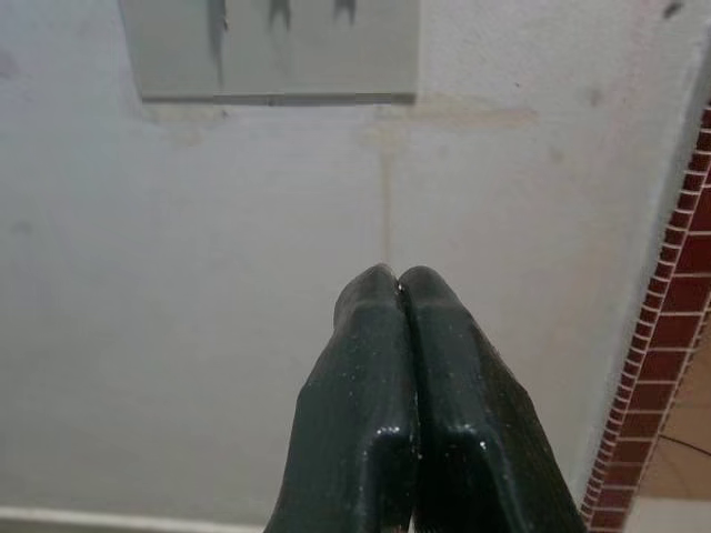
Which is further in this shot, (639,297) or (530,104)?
(639,297)

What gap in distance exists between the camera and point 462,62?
438mm

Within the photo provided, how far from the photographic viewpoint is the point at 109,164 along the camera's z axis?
0.54m

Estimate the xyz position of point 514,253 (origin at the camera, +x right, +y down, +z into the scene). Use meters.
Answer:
(0.186, -0.008, 0.526)

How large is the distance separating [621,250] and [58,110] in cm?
66.2

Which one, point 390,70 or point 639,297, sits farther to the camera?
point 639,297

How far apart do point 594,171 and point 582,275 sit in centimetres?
12.6

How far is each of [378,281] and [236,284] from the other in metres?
0.54

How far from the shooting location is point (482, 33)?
425 mm

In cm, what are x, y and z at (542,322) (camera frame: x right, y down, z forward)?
(23.5, 7.8, 56.4)

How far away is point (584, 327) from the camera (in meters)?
0.56

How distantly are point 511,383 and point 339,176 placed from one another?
45.6cm

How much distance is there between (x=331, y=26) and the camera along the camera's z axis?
16.93 inches

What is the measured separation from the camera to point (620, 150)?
0.46 metres

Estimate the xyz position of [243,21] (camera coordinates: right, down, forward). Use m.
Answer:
(-0.109, -0.234, 0.438)

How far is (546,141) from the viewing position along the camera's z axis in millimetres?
465

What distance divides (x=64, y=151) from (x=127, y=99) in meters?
0.11

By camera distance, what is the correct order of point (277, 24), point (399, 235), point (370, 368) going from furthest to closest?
point (399, 235) → point (277, 24) → point (370, 368)

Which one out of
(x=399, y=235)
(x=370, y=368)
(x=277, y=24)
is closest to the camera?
(x=370, y=368)

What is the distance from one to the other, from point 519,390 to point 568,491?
1.4 cm

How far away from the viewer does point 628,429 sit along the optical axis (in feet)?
1.96

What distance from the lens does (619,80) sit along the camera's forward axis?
0.43m

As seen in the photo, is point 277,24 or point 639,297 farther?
point 639,297
